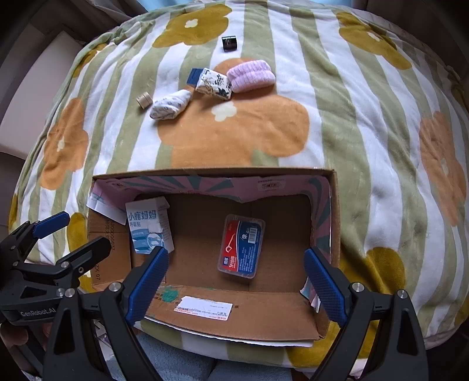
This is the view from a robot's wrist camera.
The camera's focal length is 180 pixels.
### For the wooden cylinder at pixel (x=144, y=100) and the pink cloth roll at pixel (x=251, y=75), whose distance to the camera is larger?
the wooden cylinder

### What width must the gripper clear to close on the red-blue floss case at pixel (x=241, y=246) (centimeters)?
~5.0 cm

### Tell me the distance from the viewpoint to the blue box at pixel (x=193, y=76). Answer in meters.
~0.273 m

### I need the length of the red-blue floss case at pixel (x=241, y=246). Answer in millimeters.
~76 mm

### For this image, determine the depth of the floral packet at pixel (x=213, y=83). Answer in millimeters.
~256 mm

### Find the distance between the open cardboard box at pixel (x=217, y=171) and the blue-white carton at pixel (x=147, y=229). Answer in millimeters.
~148 mm

